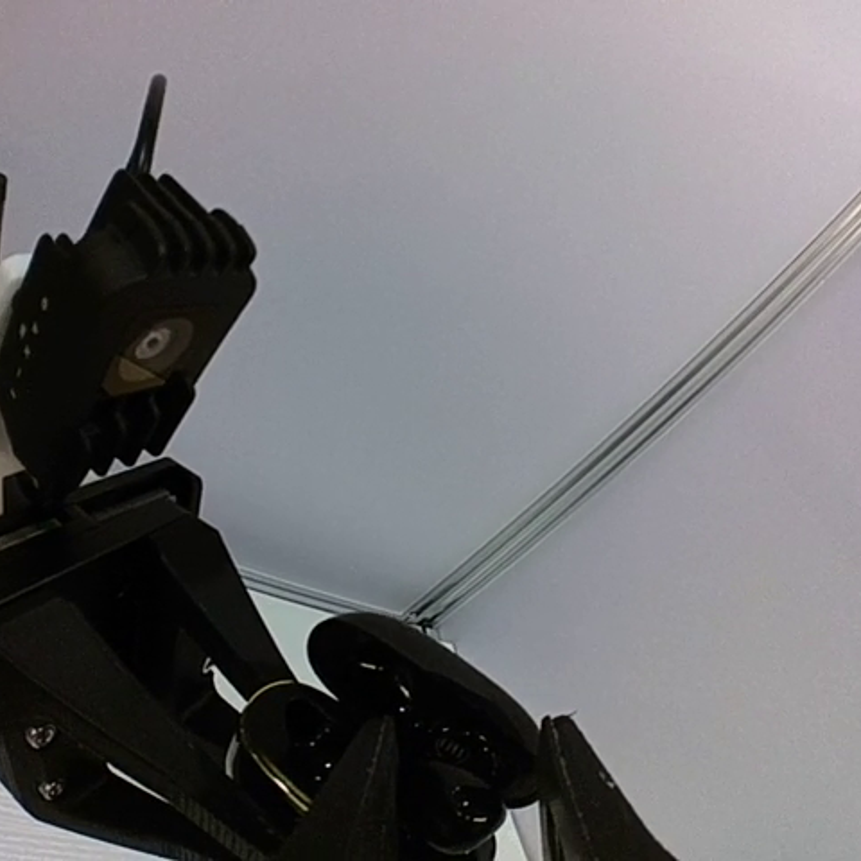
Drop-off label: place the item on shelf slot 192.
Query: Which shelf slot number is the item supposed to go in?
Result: The item should go in shelf slot 192.
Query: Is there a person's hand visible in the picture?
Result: No, no hand is visible.
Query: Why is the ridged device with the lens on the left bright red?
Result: It isn't red; it's black.
Query: In a straight line, how far is the point at 451,791 from the fingertips? Give it in mm. Return JSON.
Result: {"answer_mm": 9}
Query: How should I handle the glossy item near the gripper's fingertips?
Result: Grip it gently to avoid scratching the shiny surface.
